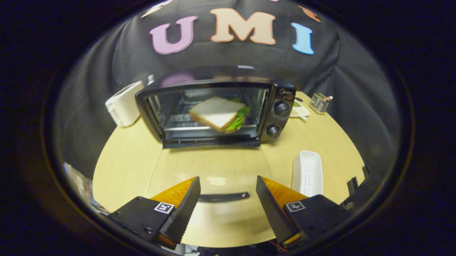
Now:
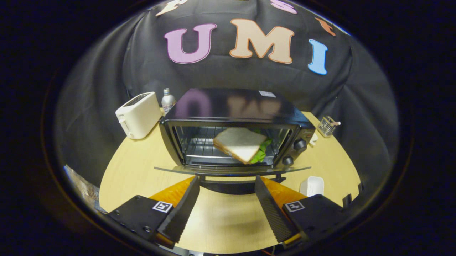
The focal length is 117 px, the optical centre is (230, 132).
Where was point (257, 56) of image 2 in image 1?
[238, 39]
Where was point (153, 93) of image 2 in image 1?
[140, 82]
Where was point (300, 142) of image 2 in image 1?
[280, 105]
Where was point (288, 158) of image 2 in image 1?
[272, 127]
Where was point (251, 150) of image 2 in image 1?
[228, 116]
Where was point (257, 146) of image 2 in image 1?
[234, 113]
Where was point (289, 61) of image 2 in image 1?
[272, 42]
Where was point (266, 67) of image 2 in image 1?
[250, 49]
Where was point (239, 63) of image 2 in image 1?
[221, 47]
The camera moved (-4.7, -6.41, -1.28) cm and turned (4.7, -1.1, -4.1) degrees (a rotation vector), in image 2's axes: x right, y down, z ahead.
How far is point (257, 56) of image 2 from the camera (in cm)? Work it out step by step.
Same point in image 1: (238, 39)
Lens distortion: too large to triangulate
Depth ≈ 46.9 cm
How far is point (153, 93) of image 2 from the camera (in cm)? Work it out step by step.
Same point in image 1: (140, 82)
Lens distortion: too large to triangulate
Depth ≈ 42.8 cm
